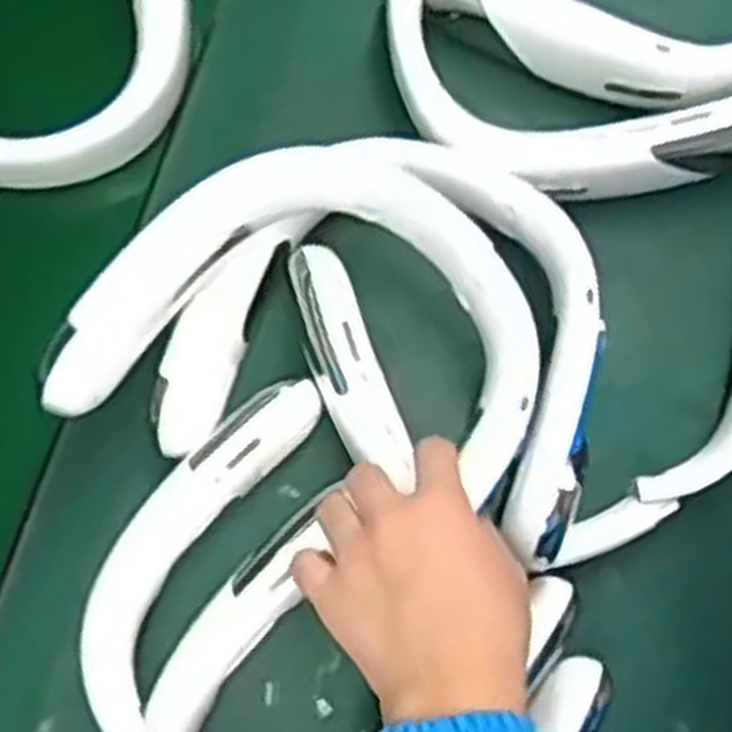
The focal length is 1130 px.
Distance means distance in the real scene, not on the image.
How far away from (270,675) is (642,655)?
194mm

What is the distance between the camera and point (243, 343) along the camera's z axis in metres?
0.595

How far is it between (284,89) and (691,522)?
332 mm

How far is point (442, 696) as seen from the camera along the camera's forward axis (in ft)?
1.379

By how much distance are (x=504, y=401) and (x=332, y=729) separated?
0.197 m

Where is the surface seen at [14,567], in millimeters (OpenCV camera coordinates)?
(-187, 108, 600)

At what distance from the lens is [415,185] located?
1.850 ft

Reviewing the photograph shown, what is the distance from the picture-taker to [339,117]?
0.656m

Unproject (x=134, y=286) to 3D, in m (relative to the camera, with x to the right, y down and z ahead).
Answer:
(-0.105, -0.036, 0.524)

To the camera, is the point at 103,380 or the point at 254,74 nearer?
the point at 103,380

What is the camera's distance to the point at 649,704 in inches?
22.60

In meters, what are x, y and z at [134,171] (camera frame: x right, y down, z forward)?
(-0.132, -0.110, 0.661)

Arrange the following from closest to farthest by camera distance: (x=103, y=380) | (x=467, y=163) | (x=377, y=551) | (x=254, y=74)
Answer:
(x=377, y=551) → (x=103, y=380) → (x=467, y=163) → (x=254, y=74)

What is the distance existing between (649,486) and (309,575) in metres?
0.192

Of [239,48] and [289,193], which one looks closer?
[289,193]

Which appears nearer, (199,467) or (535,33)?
(199,467)

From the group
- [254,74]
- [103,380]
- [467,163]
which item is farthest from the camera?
[254,74]

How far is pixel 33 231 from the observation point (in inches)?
26.08

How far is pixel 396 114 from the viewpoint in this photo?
25.71 inches

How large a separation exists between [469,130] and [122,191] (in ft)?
0.664

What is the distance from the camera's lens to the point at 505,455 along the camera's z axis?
0.532 m

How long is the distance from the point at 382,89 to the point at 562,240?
0.152 meters

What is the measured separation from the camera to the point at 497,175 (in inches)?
23.74
